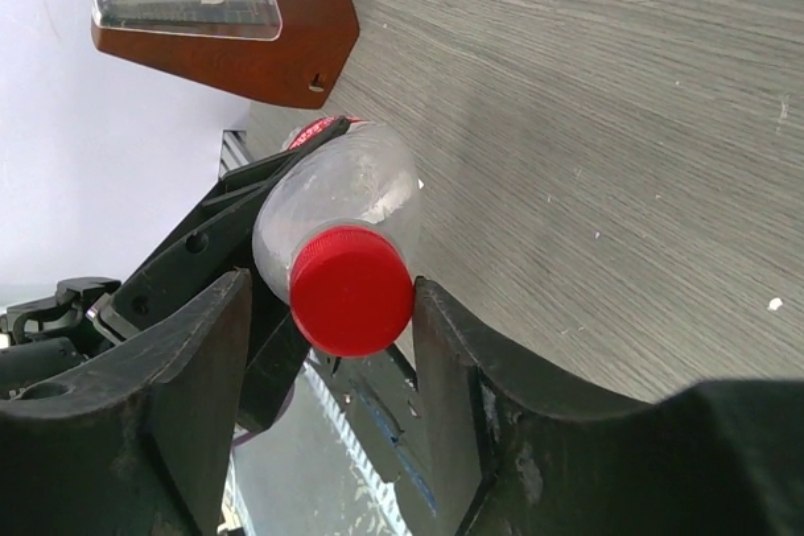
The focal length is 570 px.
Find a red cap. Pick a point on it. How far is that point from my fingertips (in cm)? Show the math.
Where the fingertips would meet: at (328, 285), depth: about 14.9 cm
Red cap: at (350, 277), depth: about 13.7 cm
Ahead = object depth - fingertip depth = 13.7 - 14.9 = -1.2 cm
Right of the fingertips: about 0.6 cm
Down from the fingertips: about -0.3 cm
Total distance = sqrt(ahead^2 + right^2 + down^2) = sqrt((-1.2)^2 + 0.6^2 + (-0.3)^2) = 1.4 cm
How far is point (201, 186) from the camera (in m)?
0.824
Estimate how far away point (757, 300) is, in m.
0.217
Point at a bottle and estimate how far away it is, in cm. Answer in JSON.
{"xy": [334, 238], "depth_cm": 14.0}
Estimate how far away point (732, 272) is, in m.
0.224
